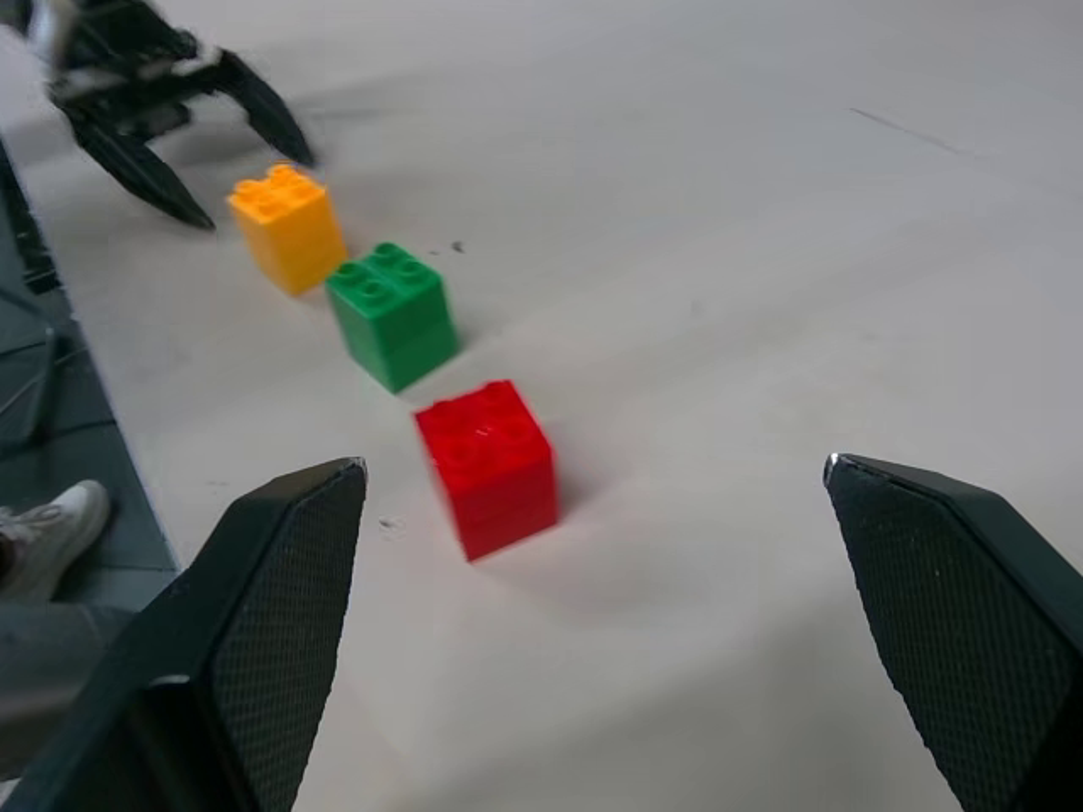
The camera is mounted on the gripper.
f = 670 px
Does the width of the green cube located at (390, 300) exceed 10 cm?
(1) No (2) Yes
1
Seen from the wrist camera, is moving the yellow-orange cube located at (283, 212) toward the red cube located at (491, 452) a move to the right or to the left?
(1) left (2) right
2
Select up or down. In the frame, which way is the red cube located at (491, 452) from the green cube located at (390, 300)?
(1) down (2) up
1
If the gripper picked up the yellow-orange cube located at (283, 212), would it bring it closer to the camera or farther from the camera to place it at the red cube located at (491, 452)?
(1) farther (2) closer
2
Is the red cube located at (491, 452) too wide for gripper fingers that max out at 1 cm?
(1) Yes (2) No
1
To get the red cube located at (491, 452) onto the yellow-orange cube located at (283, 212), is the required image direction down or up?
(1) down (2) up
2
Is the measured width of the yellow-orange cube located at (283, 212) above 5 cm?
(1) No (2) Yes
1
